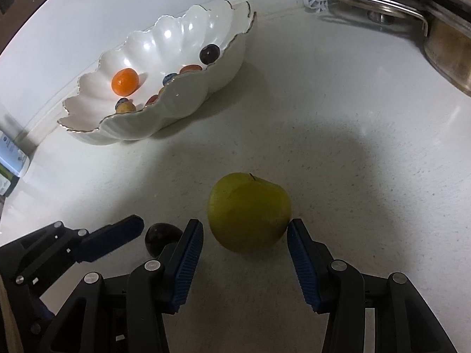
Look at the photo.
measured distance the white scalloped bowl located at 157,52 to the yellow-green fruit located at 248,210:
34.3 cm
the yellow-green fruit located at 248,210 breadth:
4.3 cm
